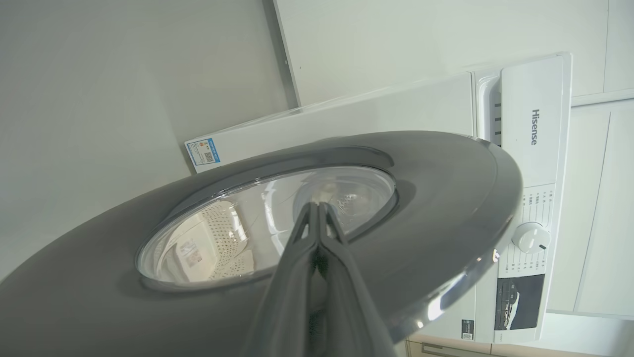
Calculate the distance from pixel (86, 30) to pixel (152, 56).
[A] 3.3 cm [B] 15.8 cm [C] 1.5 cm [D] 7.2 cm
B
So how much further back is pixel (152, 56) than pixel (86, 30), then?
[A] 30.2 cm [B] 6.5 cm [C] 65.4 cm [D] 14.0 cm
D
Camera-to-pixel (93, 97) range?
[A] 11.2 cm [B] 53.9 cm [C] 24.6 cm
B
